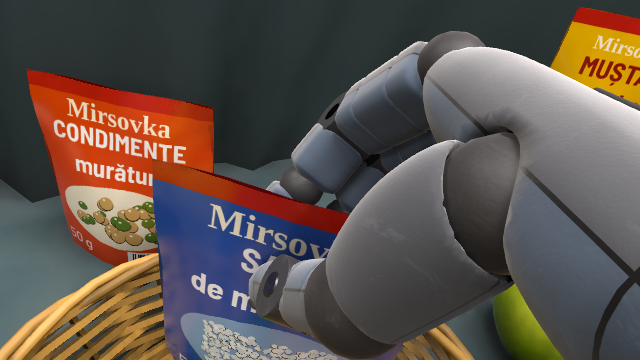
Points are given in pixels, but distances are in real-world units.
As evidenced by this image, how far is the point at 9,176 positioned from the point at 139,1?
13.8 cm

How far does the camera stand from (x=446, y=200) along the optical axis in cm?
7.3

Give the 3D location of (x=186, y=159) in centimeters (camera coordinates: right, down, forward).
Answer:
(-6.5, -1.0, 22.7)

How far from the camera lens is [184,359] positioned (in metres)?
0.186

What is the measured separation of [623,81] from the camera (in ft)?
1.062

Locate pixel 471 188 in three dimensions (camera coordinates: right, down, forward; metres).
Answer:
(0.023, 0.001, 0.070)

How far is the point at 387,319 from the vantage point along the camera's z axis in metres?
0.084

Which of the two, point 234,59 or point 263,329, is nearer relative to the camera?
point 263,329

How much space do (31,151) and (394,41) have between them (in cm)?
24.1

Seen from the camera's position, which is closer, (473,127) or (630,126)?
(630,126)

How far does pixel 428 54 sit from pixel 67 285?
0.225 metres

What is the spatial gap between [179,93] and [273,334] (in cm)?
17.6

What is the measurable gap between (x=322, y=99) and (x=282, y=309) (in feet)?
0.794

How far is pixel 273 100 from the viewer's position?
31.3 cm

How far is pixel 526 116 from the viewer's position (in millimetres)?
71

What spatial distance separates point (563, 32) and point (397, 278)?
38.5 cm

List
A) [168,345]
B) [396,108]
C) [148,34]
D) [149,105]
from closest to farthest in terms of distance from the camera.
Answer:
[396,108] → [168,345] → [149,105] → [148,34]

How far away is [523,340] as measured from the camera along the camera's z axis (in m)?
0.226

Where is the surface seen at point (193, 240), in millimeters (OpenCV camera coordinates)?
(-40, 19, 149)

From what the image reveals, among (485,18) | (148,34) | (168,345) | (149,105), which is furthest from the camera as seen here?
(485,18)

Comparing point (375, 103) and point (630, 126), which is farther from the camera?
point (375, 103)

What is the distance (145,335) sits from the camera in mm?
222

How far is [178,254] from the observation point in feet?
0.508
